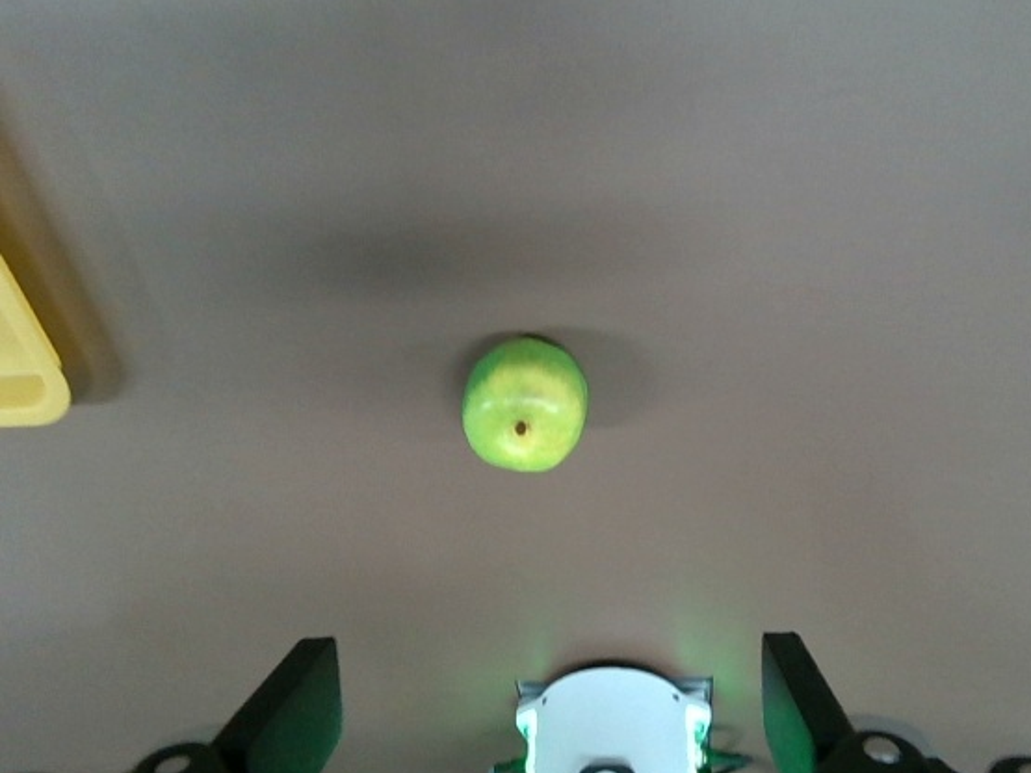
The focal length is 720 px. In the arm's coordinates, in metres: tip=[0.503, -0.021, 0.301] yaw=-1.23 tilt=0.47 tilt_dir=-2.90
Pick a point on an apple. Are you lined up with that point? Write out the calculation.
Apple: pixel (526, 387)
Spot straight below the gripper: (599, 200)
Offset right in the picture ≈ -0.040 m
Offset up in the picture ≈ -0.093 m
Picture right, in the arm's axes = (cos(yaw), sin(yaw)) = (cos(-1.23), sin(-1.23)) = (0.334, -0.942)
Picture up, in the arm's axes = (-sin(yaw), cos(yaw)) = (0.942, 0.334)
Move = offset right × picture right + offset up × picture up = -0.040 × (0.334, -0.942) + (-0.093) × (0.942, 0.334) = (-0.101, 0.007) m
Target = tip + move = (0.503, -0.021) + (-0.101, 0.007) = (0.402, -0.014) m
Distance to move = √((-0.101)² + 0.007²) = 0.101 m
Lined up (within 0.02 m)? 0.101 ≥ 0.02, so no
